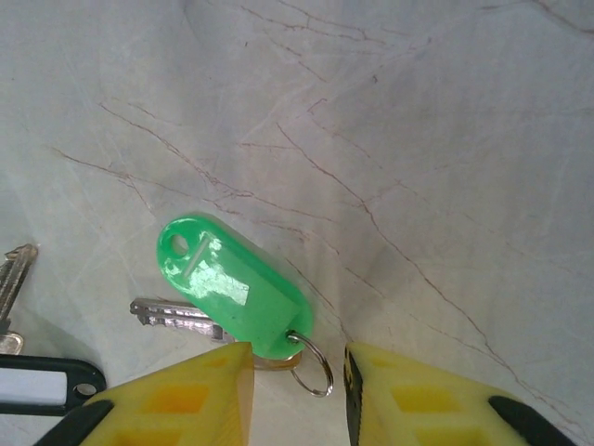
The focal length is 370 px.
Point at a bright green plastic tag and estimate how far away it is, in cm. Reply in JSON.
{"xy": [221, 274], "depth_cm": 9.6}
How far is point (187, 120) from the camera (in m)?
0.093
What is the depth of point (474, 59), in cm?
7.3
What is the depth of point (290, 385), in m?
0.103
